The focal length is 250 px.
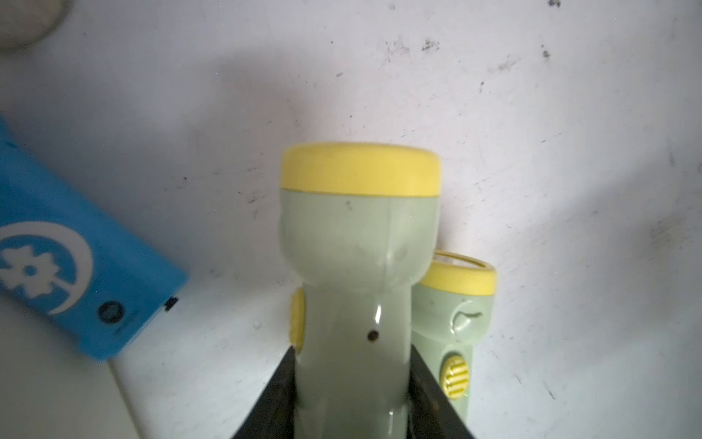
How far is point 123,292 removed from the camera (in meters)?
0.09

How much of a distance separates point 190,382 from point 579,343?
0.25 meters

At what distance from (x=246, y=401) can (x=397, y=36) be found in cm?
20.7

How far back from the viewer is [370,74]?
139 millimetres

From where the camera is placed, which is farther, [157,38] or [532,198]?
[532,198]

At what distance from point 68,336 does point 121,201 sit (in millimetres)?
55

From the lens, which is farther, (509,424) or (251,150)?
(509,424)

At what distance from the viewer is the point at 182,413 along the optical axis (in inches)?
4.91

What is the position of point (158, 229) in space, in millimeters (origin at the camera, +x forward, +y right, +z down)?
(120, -93, 7)

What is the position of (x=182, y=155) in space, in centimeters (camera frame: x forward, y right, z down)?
(12.1, -8.2, -2.7)

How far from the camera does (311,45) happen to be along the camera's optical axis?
132 millimetres

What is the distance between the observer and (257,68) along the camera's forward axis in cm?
12.7

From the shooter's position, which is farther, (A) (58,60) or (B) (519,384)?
(B) (519,384)

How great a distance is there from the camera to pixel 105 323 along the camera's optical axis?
92 millimetres

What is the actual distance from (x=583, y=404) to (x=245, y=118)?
285 millimetres

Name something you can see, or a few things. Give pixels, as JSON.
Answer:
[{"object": "pale green flashlight", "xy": [357, 266]}]

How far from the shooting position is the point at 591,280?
174mm

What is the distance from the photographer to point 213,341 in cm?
12.7
